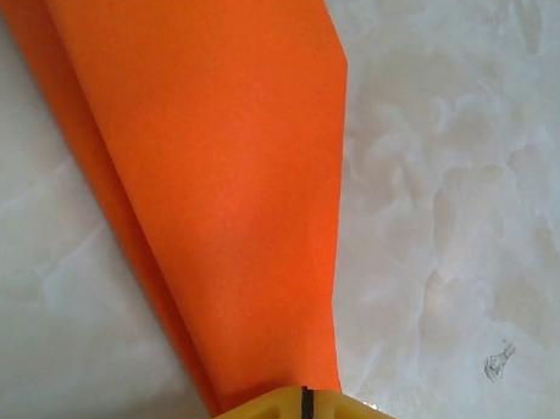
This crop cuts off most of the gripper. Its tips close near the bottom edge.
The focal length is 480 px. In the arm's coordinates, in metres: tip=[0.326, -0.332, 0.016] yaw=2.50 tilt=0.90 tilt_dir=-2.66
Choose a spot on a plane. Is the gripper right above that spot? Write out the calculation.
Plane: at (226, 166)
Spot straight below the gripper: (294, 417)
Offset right in the image: about -0.021 m
Offset up in the image: about 0.048 m
Image right, in the arm's axes = (cos(yaw), sin(yaw)) = (cos(2.50), sin(2.50)) = (-0.801, 0.598)
Image up, in the arm's axes = (-sin(yaw), cos(yaw)) = (-0.598, -0.801)
Move = offset right * image right + offset up * image up = -0.021 * (-0.801, 0.598) + 0.048 * (-0.598, -0.801) = (-0.012, -0.051) m
Target = tip + move = (0.326, -0.332) + (-0.012, -0.051) = (0.314, -0.383) m
Distance to move = sqrt((-0.012)^2 + (-0.051)^2) = 0.052 m
Lined up (within 0.02 m)? 0.052 >= 0.02, so no
